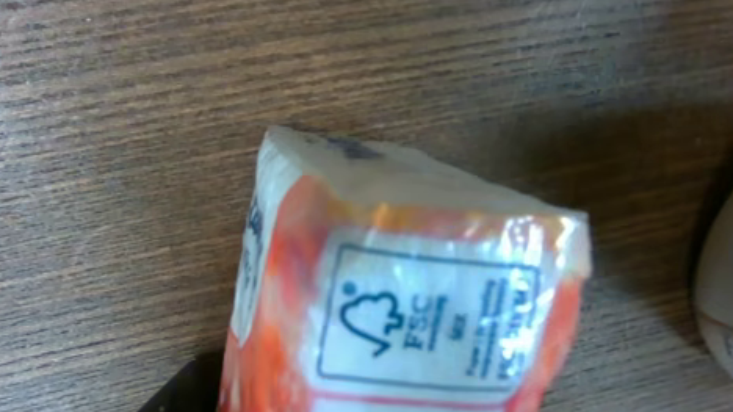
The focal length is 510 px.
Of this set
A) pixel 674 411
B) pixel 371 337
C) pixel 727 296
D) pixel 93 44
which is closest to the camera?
pixel 371 337

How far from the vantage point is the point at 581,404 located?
0.401ft

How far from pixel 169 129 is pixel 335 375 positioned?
0.053 metres

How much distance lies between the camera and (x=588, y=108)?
0.335 feet

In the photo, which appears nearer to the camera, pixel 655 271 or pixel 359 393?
pixel 359 393

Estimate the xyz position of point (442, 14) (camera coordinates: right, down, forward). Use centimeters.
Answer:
(1.3, -3.3, 9.0)

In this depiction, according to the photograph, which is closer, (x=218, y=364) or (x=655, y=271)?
(x=218, y=364)

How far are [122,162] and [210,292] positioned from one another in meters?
0.028

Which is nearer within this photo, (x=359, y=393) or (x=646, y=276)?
(x=359, y=393)

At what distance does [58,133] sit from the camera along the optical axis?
0.259ft

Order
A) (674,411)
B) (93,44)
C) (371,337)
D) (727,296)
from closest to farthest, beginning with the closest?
(371,337)
(93,44)
(727,296)
(674,411)

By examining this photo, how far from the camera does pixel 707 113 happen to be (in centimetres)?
10.9

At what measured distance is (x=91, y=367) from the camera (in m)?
0.090

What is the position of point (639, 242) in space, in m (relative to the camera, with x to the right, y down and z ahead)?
(0.059, 0.008, 0.114)

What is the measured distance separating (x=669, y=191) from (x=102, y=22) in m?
0.114

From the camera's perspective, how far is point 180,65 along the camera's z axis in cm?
8.1

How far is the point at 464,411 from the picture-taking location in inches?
2.16

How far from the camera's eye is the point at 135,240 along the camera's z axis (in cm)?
8.6

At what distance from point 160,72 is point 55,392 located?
6.2 centimetres

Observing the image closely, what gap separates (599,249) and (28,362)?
0.115 metres

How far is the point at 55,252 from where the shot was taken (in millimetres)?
83

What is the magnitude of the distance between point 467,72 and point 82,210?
0.072 m

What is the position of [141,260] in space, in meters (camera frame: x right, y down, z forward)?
(-0.040, 0.010, 0.087)
